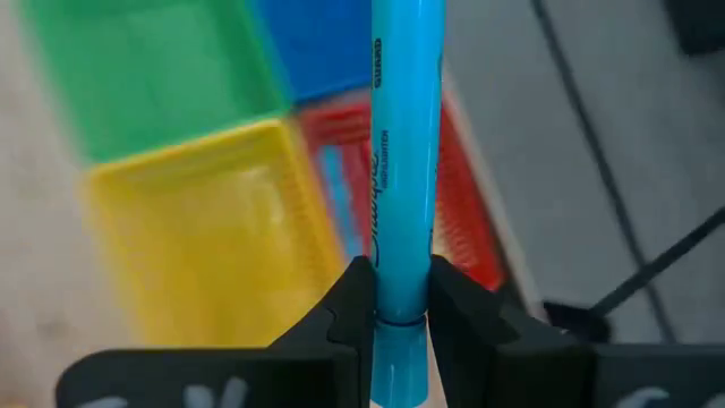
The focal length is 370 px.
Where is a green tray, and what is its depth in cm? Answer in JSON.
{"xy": [162, 77], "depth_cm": 25.4}
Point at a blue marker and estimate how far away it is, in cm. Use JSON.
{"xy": [409, 20], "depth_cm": 7.8}
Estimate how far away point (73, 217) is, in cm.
22.8
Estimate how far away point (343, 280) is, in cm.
8.8
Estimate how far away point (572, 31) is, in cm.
152.9
